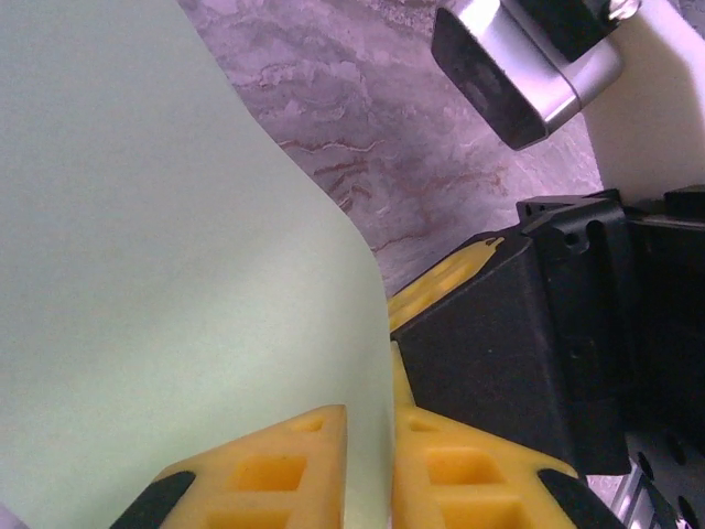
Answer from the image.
The z-distance from the camera to the surface at <529, 125> is 10.9 centimetres.
In camera coordinates, the surface at <58, 211> has a depth of 9.3 centimetres.
The z-distance from the camera to the surface at <637, 122> is 10.3 centimetres.
The picture puts the surface at <136, 229> at a depth of 10.2 centimetres.
The picture puts the surface at <164, 162> at a depth of 10.7 centimetres.
The surface at <120, 65> lies at roughly 10.4 centimetres from the camera.
The surface at <671, 477> is at a depth of 9.0 centimetres.
